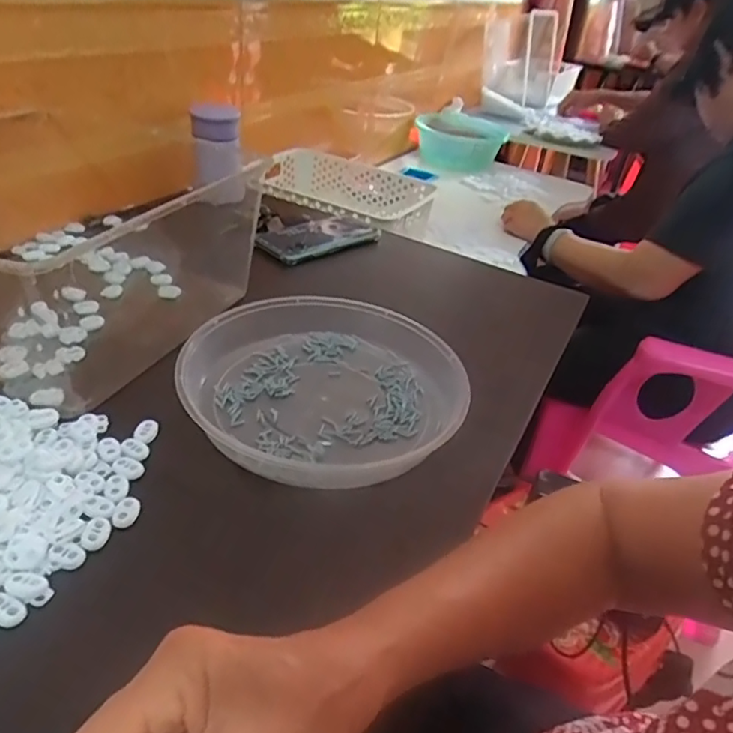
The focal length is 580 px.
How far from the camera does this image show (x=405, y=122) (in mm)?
1775

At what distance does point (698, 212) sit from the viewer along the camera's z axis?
1009 mm

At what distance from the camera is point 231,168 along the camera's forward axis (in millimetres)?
864

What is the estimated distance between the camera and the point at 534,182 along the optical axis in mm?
1439

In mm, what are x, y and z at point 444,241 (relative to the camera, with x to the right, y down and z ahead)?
(150, -241, 1119)

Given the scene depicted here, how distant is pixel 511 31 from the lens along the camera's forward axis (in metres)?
2.22

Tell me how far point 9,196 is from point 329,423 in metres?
0.48

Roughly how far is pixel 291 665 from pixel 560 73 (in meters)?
2.78

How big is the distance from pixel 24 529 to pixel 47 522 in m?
0.01

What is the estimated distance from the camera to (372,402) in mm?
504

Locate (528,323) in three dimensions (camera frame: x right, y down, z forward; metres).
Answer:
(0.220, -0.058, 0.786)

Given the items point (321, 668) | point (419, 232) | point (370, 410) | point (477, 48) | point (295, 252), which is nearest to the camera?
point (321, 668)

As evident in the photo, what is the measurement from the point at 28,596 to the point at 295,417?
0.719ft

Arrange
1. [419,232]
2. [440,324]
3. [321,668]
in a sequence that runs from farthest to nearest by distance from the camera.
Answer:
[419,232]
[440,324]
[321,668]

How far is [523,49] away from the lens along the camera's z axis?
2318mm

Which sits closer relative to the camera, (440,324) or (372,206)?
(440,324)

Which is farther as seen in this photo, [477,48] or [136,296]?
[477,48]

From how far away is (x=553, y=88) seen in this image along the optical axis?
2.45 metres

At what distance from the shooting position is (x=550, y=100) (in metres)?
2.52

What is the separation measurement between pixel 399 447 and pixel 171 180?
2.114 feet

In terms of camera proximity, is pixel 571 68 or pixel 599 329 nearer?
pixel 599 329

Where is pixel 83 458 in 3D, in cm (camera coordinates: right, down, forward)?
(-19.9, 6.4, 40.7)

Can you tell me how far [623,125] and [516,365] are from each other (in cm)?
123.3
